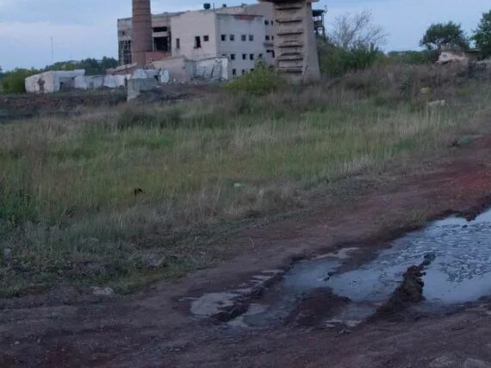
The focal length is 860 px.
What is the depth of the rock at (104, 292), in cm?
889.5
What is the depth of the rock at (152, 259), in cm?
1026.2
